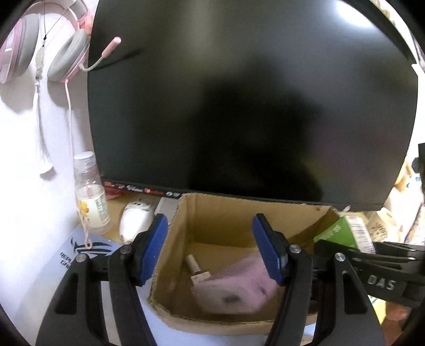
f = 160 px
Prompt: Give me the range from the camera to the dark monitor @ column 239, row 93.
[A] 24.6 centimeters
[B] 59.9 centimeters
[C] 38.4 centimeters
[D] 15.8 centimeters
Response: [D]

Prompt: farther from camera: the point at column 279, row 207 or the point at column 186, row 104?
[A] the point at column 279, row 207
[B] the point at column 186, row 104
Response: [A]

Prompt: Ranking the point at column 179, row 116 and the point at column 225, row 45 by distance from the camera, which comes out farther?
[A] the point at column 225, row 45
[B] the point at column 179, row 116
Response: [B]

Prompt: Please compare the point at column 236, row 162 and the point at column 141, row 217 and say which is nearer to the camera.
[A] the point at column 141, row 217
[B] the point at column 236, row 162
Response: [B]

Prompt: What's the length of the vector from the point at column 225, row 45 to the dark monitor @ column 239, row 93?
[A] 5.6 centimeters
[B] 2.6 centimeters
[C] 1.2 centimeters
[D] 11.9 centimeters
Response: [A]

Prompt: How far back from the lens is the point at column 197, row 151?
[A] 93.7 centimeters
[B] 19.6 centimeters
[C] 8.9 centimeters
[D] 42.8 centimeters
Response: [B]

